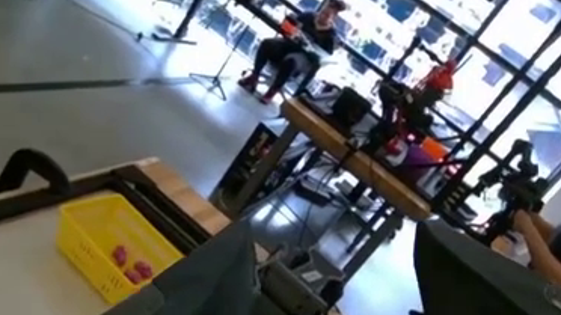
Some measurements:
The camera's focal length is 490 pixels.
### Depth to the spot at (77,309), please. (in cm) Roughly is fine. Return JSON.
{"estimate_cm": 59}

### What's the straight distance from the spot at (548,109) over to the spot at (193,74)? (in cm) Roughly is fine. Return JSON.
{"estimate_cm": 296}

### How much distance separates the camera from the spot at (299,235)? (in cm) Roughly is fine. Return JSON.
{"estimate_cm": 276}

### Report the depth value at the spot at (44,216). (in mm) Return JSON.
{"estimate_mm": 685}

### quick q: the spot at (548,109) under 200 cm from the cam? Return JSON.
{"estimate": false}

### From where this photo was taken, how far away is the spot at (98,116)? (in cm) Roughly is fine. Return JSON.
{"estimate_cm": 276}

